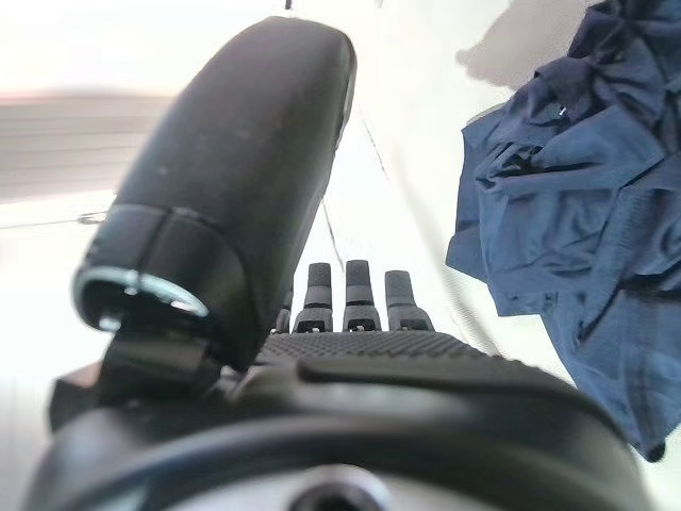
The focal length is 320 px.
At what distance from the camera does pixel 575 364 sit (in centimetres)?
28.8

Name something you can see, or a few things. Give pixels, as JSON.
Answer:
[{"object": "blue garment", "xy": [576, 213]}]

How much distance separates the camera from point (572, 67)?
0.263 metres

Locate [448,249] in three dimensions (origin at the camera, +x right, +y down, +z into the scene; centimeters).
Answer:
(16.7, -0.4, 41.4)

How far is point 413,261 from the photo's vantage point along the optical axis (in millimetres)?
489

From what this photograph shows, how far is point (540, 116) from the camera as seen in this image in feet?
0.923

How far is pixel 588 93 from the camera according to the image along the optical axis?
0.255 metres

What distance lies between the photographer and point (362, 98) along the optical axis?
58.4 cm

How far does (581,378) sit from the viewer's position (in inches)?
11.33

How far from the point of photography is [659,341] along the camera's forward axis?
0.235 m

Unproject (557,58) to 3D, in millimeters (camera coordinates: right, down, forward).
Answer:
(206, -166, 280)
